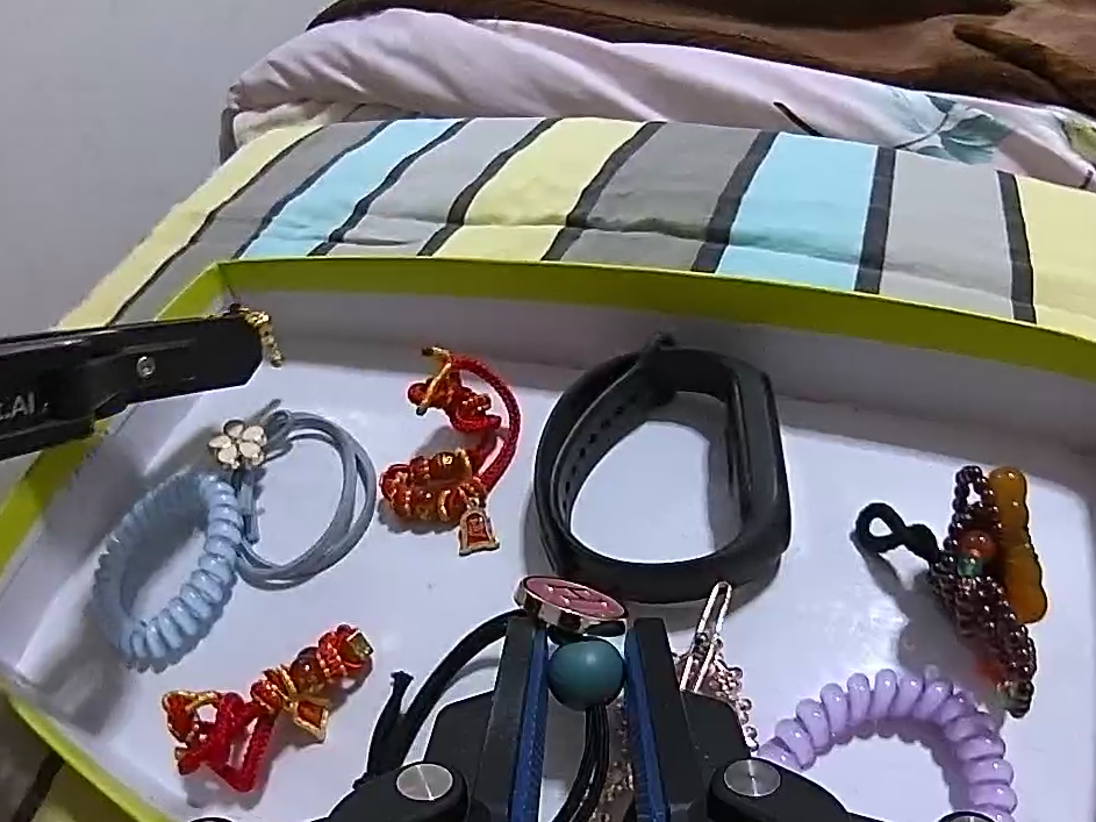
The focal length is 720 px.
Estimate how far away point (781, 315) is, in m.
0.161
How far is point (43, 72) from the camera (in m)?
0.790
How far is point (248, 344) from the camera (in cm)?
17.4
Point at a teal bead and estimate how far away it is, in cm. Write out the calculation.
Location: (586, 671)
Opposite edges: (585, 638), (585, 709)
Span in the image = 709 - 638 = 71 px
True span ≈ 1.2 cm
Distance = focal length · true span / span in the image = 720 · 1.2 / 71 = 12.2 cm
